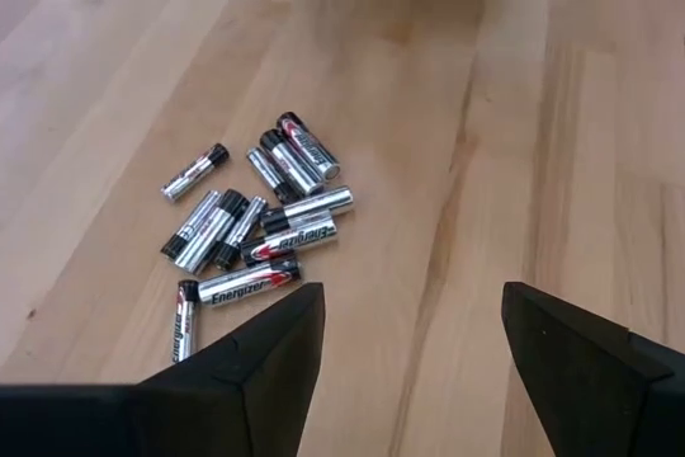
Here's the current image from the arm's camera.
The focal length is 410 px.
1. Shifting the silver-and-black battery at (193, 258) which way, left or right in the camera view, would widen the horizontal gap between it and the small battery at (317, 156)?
left
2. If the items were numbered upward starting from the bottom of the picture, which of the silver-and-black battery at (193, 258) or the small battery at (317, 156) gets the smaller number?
the silver-and-black battery
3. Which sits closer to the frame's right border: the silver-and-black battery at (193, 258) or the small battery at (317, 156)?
the small battery
